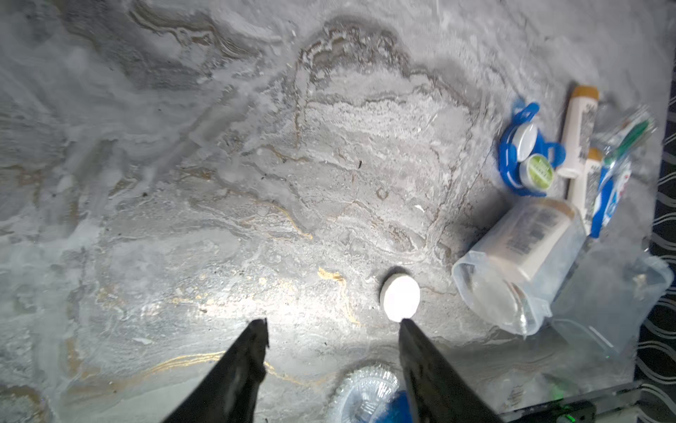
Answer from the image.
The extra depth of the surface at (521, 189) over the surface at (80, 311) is 145 millimetres.
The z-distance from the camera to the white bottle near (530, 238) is 225 millimetres.
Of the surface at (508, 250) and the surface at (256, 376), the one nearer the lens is the surface at (256, 376).
